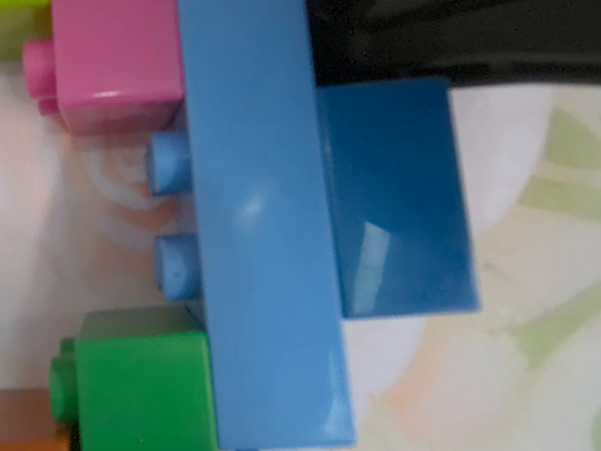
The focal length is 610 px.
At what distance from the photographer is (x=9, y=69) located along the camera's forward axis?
0.12 m

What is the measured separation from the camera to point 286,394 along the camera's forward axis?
100 mm

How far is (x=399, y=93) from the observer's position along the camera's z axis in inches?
4.20

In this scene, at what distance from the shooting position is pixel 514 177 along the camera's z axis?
0.15m

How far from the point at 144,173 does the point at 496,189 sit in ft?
0.23

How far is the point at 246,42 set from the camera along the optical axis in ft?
0.33

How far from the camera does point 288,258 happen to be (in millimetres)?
100

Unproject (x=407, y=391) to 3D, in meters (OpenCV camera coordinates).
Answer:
(0.018, 0.029, 0.140)

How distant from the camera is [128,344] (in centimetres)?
9.4

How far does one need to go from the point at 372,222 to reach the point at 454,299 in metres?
0.02

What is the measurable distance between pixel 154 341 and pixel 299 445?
0.083 ft

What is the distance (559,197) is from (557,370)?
31 mm

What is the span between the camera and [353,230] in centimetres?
10.5

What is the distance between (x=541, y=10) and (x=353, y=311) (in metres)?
0.05

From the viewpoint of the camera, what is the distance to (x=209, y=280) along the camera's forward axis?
98 millimetres

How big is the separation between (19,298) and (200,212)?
0.161 ft

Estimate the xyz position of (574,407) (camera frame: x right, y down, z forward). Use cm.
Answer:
(4.7, 3.1, 14.9)

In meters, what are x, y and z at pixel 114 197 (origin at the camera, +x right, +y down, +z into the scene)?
(-0.038, -0.005, 0.124)
